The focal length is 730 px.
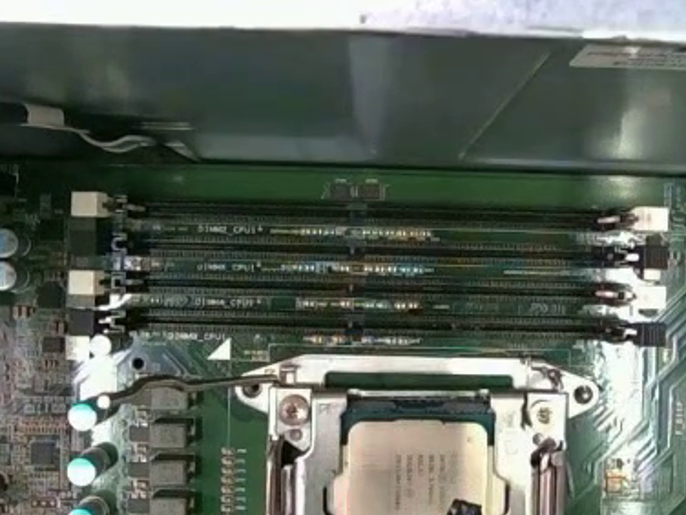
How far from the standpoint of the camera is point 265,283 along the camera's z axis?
20.8cm

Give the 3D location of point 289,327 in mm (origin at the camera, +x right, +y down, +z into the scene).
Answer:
(-15, 20, 208)

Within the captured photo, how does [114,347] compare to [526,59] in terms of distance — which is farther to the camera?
[114,347]

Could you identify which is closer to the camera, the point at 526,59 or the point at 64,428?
the point at 526,59

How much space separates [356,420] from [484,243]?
0.202 ft

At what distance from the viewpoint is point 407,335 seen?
0.206 m

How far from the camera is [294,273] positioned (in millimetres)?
207

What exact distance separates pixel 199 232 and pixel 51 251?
0.141ft

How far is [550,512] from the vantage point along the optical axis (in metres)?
0.199

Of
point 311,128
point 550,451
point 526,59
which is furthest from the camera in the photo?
point 550,451

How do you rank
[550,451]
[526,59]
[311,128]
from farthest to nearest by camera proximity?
1. [550,451]
2. [311,128]
3. [526,59]

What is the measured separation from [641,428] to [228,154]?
0.142 metres

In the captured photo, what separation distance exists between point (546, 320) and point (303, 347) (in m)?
0.070

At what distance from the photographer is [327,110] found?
150mm

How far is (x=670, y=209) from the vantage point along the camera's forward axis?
20.6 centimetres

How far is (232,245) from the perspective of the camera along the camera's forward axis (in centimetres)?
20.8

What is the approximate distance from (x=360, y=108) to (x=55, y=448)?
0.449 feet

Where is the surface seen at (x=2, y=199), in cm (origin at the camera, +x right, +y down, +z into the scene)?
(-9.7, -1.6, 21.2)

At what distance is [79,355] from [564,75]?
0.158m

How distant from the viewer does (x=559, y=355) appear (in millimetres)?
205

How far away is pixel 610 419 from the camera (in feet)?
0.672

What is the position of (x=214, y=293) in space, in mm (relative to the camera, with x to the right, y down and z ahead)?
(-36, 10, 208)

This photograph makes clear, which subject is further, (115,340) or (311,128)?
(115,340)
